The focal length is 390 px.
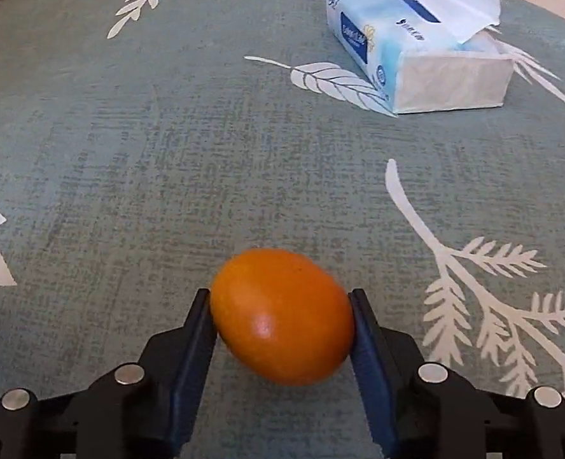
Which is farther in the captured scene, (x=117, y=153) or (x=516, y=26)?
(x=516, y=26)

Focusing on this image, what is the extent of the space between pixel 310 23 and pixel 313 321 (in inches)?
10.70

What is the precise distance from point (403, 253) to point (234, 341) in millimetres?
94

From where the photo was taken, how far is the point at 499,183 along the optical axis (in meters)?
0.19

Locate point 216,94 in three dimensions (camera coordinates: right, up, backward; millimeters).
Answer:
(-41, 82, -227)

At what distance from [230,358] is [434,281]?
8.9cm

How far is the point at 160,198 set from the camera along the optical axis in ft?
0.59

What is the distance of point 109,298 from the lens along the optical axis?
0.491 feet

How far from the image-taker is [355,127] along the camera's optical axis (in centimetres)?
21.1

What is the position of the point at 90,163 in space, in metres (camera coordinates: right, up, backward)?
(-0.105, 0.035, -0.192)

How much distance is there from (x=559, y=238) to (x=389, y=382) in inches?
6.26

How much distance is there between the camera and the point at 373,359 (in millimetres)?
85

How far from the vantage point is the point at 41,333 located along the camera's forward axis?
0.452ft

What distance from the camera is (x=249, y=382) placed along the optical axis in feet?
0.44

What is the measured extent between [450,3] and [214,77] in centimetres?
16.4

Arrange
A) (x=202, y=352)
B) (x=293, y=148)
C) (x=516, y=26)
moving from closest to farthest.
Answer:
(x=202, y=352)
(x=293, y=148)
(x=516, y=26)

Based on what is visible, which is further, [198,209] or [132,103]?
[132,103]

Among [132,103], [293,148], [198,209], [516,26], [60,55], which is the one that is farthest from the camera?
[516,26]

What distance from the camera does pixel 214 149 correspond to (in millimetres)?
199

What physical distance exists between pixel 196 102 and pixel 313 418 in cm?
18.2

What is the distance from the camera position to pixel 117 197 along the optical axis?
18.0cm

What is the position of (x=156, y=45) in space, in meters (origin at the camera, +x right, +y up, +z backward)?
(-0.096, 0.139, -0.263)
